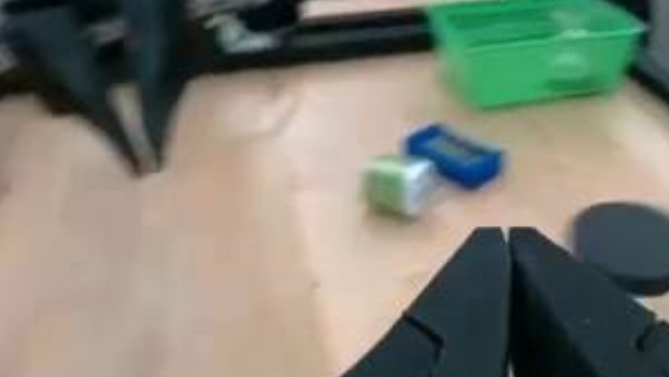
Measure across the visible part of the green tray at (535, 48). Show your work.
Real size ≈ 15.5 cm
Opposite edges: (444, 59), (638, 34)
Size in pixels = √((638 − 444)² + (59 − 34)²) = 196 px
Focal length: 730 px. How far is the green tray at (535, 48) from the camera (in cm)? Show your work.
Depth = focal length × real size ÷ size in pixels = 730 × 15.5 ÷ 196 = 57.7 cm
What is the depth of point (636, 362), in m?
0.06
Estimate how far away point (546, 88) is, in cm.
58.2
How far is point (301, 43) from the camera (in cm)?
65.1
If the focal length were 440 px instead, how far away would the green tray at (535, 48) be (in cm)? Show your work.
Depth = focal length × real size ÷ size in pixels = 440 × 15.5 ÷ 196 = 34.8 cm
